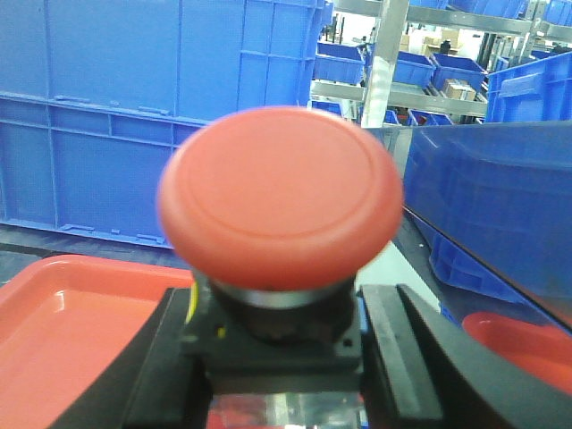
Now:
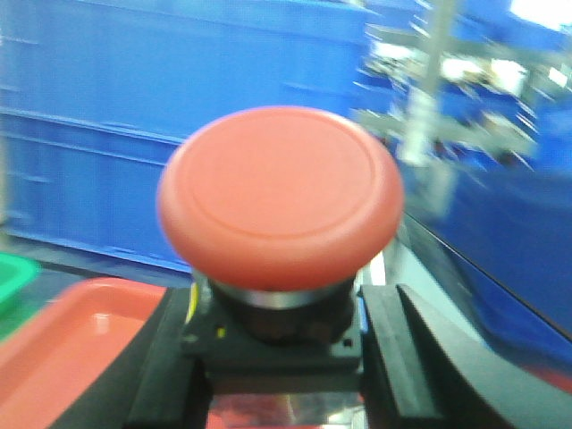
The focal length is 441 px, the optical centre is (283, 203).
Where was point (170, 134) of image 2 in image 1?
[126, 107]
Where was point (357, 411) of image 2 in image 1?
moved
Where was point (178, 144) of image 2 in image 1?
[133, 117]
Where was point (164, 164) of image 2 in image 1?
[119, 138]
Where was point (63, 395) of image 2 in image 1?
[21, 372]
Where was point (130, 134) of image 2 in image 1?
[81, 107]
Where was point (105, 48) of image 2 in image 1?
[51, 17]
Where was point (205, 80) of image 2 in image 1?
[158, 50]
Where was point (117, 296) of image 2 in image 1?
[75, 273]
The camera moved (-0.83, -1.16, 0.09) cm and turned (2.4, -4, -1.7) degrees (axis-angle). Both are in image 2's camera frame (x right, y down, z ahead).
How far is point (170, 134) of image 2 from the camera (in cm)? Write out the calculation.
Match in image 1: (126, 107)
Lens distortion: small
With the camera's turn undone = (126, 107) rotated by (-2.4, 4, 1.7) degrees = (164, 124)
Shift in y = 124 - 134 = -10 px
Pixels from centre = 124 - 203 = -79 px
Depth = (focal length · move down - pixels from centre · move ahead) / shift = (441 · (-1.16) - (-79) · 0.09) / (-10) = (-511.56 - (-7.11)) / (-10) = -504.45 / (-10) = 50.4 cm
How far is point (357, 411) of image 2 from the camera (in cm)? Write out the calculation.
Match in image 1: it moved, so can't triangulate
Depth ≈ 10.0 cm
